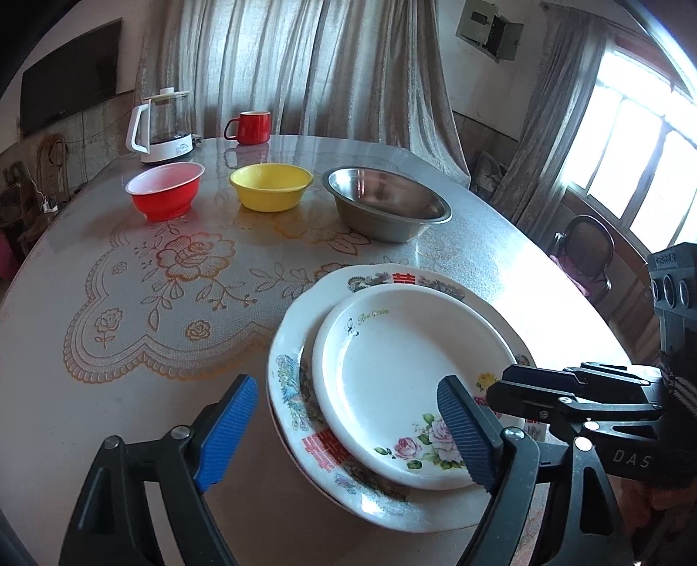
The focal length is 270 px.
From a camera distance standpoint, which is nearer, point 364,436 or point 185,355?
point 364,436

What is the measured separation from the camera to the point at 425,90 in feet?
4.525

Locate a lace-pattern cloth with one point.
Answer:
[183, 279]

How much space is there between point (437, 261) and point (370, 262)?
0.095 m

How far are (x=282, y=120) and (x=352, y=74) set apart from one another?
0.567 m

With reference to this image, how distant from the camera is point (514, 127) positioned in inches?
71.77

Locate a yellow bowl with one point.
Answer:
[271, 186]

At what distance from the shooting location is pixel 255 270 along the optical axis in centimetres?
25.1

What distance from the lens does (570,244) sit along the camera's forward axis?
149.0 centimetres

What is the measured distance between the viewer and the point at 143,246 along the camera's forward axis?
24.4 cm

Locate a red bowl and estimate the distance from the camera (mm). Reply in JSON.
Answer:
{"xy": [166, 192], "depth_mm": 246}

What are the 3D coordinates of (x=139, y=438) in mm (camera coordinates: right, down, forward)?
(-134, 88, 118)

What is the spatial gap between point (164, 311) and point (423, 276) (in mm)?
230

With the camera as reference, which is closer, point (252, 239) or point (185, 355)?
point (185, 355)

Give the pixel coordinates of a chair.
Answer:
(584,257)

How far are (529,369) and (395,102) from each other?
6.163 feet

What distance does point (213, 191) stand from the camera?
0.359m

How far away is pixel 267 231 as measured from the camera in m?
0.300

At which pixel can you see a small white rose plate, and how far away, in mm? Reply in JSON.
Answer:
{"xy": [410, 379], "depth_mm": 178}

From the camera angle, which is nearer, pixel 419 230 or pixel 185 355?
pixel 185 355

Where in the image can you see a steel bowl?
(386,210)

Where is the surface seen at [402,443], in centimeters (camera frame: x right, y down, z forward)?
(3.4, 8.3, 14.1)

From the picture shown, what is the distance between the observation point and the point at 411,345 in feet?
0.649
